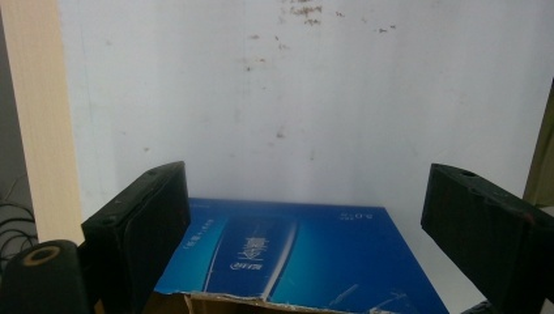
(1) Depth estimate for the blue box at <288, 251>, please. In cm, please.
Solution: 21.9 centimetres
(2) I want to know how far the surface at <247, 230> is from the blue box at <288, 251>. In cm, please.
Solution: 4.8 centimetres
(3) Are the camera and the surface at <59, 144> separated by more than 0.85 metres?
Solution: no
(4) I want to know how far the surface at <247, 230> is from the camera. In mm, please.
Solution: 251 millimetres
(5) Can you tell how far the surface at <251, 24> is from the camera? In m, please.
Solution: 0.284 metres
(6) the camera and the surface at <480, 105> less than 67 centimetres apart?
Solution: yes
